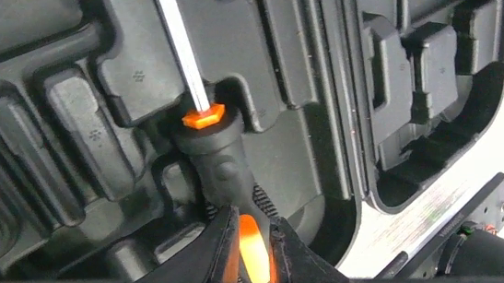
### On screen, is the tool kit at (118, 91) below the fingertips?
No

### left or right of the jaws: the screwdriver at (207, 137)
Left

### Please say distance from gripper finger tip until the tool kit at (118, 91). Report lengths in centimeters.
6.6 centimeters

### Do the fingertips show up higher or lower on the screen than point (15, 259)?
Higher

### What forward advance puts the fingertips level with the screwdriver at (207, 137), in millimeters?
13 millimeters

